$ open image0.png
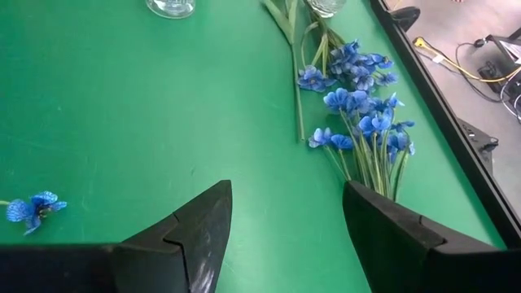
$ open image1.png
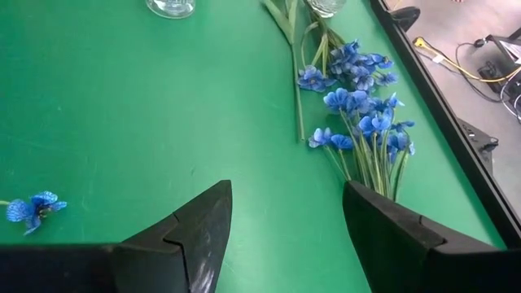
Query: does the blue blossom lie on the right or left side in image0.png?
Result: left
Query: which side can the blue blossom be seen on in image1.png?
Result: left
